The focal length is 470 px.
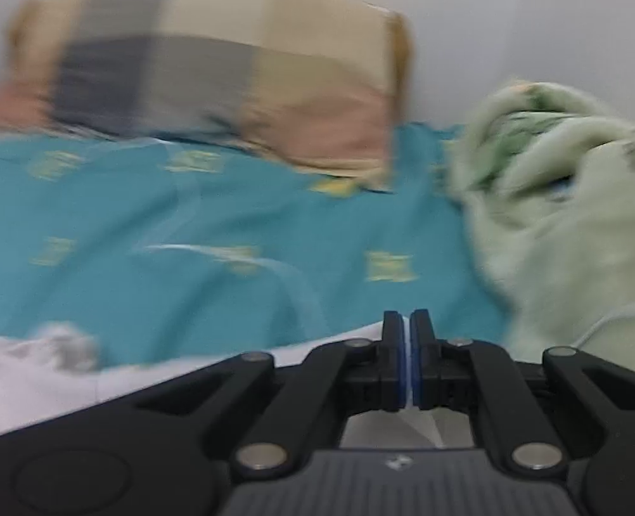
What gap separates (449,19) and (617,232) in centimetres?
85.9

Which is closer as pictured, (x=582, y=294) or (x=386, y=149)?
(x=582, y=294)

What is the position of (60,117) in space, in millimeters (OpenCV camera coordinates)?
(-415, -205, 642)

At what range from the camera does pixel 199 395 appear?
0.083 metres

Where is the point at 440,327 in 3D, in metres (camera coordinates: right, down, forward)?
(0.107, 0.063, 0.407)

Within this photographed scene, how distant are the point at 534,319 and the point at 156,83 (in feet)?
2.037

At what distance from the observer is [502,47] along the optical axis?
3.248 ft

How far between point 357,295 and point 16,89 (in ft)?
2.290

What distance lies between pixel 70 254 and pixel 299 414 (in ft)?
1.358

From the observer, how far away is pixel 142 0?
2.258 feet

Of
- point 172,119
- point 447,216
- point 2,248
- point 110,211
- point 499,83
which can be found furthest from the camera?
point 499,83

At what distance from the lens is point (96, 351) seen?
32.6 cm

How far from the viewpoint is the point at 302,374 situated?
0.282 feet

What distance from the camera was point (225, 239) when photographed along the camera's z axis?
0.469 m

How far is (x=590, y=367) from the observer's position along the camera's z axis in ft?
0.253

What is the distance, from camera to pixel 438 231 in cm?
53.0

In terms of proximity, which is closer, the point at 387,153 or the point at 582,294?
the point at 582,294
